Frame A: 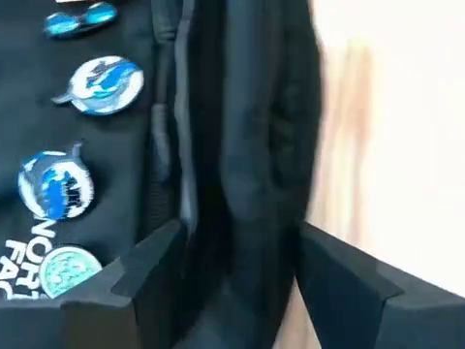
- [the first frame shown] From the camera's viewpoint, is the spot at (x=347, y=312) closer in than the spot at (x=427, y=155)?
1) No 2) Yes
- 2
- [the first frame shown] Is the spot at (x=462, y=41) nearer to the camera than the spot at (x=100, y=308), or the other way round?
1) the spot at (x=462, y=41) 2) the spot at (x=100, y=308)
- 2
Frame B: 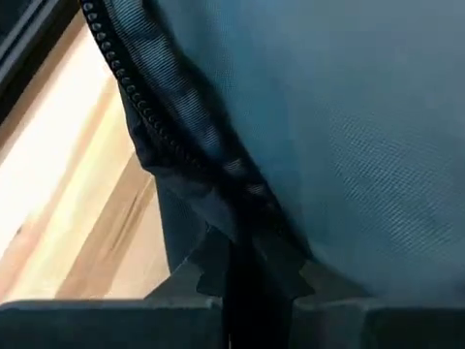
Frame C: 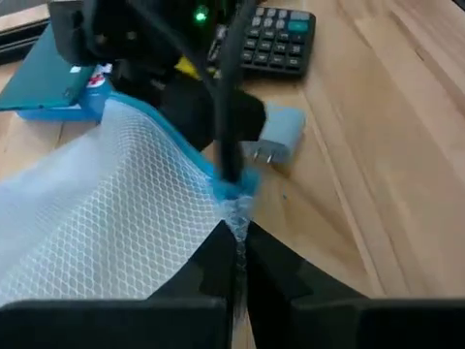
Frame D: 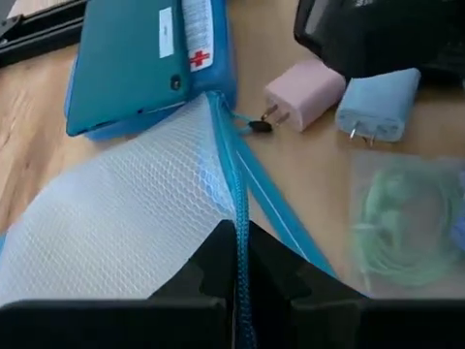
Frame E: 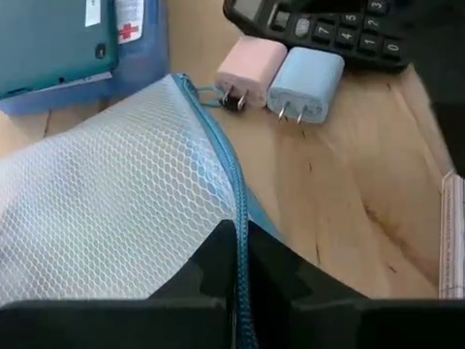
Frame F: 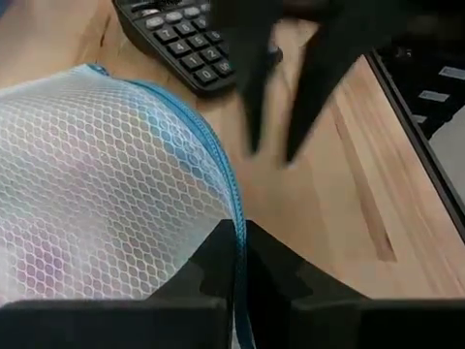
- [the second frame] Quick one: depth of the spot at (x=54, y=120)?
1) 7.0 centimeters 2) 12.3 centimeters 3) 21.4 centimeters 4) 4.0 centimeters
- 3
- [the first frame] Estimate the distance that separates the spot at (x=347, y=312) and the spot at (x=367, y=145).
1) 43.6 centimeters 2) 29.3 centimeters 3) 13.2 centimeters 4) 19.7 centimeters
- 3
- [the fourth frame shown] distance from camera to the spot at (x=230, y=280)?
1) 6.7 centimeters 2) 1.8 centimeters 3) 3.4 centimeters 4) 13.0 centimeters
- 1
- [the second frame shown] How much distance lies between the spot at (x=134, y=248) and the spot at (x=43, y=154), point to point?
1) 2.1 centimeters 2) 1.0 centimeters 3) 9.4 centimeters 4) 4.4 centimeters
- 3
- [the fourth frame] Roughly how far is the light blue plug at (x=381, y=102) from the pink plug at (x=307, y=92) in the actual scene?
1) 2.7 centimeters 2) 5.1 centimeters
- 2
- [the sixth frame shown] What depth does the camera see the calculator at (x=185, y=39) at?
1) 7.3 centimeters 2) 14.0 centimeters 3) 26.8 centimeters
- 3
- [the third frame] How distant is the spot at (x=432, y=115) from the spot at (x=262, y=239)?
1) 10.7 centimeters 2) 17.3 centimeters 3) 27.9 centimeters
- 3
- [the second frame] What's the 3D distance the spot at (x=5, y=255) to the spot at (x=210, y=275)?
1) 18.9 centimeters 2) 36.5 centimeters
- 1
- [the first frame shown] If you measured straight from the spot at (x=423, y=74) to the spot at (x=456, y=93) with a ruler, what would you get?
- 2.1 centimeters.
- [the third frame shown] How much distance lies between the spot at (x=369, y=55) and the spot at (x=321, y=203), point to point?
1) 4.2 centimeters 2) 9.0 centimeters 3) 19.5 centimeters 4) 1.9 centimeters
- 3
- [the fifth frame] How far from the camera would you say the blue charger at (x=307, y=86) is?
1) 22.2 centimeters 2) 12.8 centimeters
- 1
